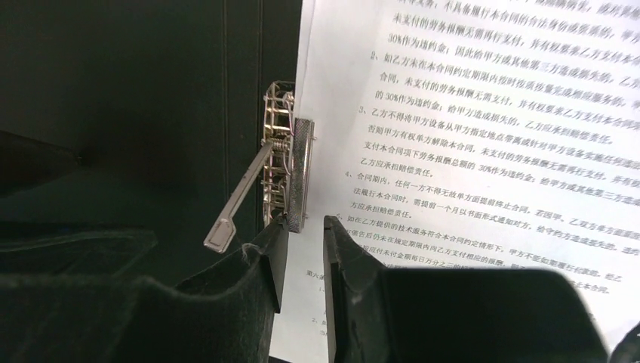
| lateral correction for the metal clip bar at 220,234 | Left: 1.4 in |
